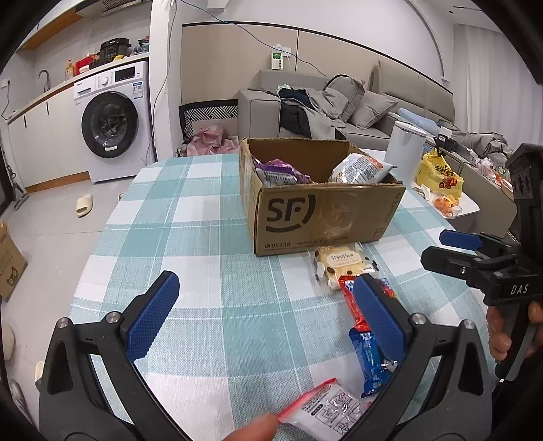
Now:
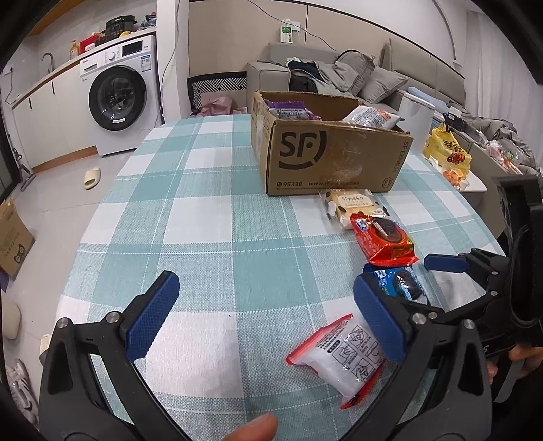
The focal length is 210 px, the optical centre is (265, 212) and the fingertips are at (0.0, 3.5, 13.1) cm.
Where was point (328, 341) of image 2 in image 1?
[312, 405]
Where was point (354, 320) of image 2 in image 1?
[337, 384]
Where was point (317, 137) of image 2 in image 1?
[305, 201]
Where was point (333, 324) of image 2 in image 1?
[318, 387]
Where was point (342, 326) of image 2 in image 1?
[326, 390]
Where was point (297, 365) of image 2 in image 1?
[285, 424]
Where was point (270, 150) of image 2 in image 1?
[257, 216]
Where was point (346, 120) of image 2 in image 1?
[336, 174]
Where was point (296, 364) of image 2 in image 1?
[283, 423]
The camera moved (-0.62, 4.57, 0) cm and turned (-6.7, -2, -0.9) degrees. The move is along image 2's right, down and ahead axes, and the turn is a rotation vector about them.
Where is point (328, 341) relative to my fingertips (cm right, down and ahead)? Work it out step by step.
In image 1: (312, 405)
Lens distortion: too large to triangulate
Depth by eye ≈ 12.1 cm
Right of the camera ≈ 4.4 cm
Down from the camera ≈ 9.0 cm
Offset = (right, down, depth) − fingertips = (4.4, 9.0, 12.1) − (0.0, 3.5, 13.1) = (4.4, 5.5, -1.0) cm
Would the fingertips close on that exact spot? no
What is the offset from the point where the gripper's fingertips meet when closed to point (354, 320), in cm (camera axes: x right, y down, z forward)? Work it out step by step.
In image 1: (337, 384)
Lens distortion: too large to triangulate
Depth by eye ≈ 13.3 cm
Right of the camera ≈ 6.7 cm
Down from the camera ≈ 8.1 cm
Offset = (right, down, depth) − fingertips = (6.7, 8.1, 13.3) − (0.0, 3.5, 13.1) = (6.7, 4.6, 0.2) cm
Would the fingertips close on that exact spot? no
